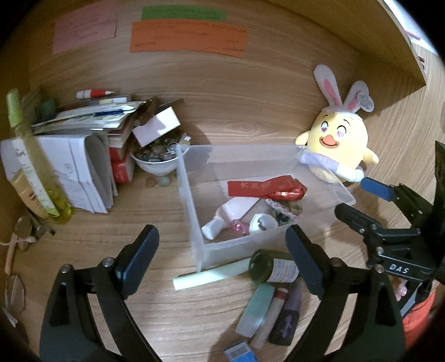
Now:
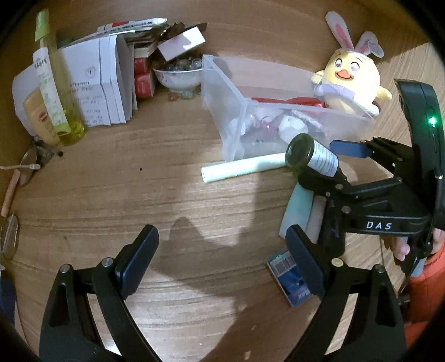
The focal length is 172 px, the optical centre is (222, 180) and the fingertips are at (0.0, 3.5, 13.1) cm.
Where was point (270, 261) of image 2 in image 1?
[226, 350]
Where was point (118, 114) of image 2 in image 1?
[99, 206]
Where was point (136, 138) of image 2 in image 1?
[117, 234]
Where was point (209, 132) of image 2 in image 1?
[182, 233]
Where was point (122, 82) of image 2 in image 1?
[98, 178]
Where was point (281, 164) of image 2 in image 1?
[246, 270]
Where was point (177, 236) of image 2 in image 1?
[156, 329]
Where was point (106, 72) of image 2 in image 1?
[81, 172]
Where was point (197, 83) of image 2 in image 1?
[172, 169]
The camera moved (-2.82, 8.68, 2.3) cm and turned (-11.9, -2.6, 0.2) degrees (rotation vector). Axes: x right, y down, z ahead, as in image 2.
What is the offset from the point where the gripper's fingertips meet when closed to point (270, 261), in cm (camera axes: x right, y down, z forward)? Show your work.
Match in image 1: (226, 350)
Lens distortion: too large to triangulate
Estimated depth: about 12.2 cm
Right of the camera: about 3.9 cm
Down from the camera: about 6.5 cm
From the fingertips = (right, down, depth) - fingertips = (3.9, 6.5, 12.2) - (0.0, 3.5, 13.1) = (3.9, 3.0, -0.9) cm
Between the fingers? no
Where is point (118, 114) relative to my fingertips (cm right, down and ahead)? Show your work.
Match in image 1: (99, 206)
Lens distortion: too large to triangulate
Estimated depth: about 19.4 cm
Right of the camera: about -14.4 cm
Down from the camera: about -9.1 cm
From the fingertips = (right, down, depth) - fingertips = (-14.4, -9.1, 19.4) - (0.0, 3.5, 13.1) = (-14.4, -12.6, 6.3) cm
Between the fingers? no
